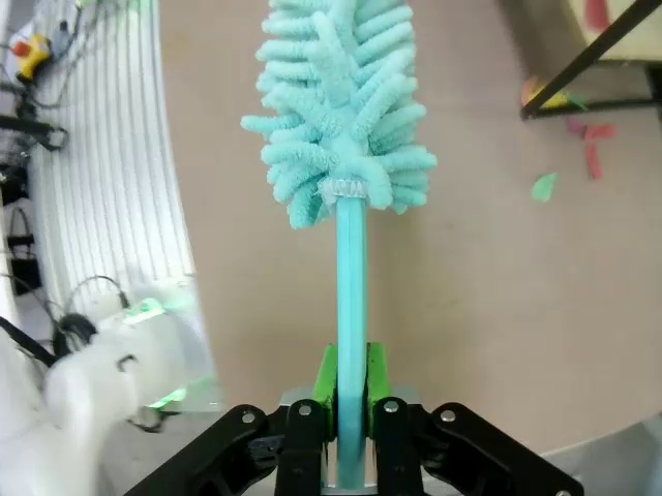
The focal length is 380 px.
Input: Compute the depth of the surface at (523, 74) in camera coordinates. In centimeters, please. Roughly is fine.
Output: 31 cm from the camera.
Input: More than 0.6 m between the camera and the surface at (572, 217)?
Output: nope
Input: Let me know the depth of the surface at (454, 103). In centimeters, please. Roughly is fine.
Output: Depth: 34 cm.
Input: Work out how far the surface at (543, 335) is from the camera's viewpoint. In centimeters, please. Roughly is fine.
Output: Estimated at 33 cm.
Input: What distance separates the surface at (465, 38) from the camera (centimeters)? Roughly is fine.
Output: About 32 cm from the camera.
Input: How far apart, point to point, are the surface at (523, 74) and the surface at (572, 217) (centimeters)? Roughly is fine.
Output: 15 cm or so.
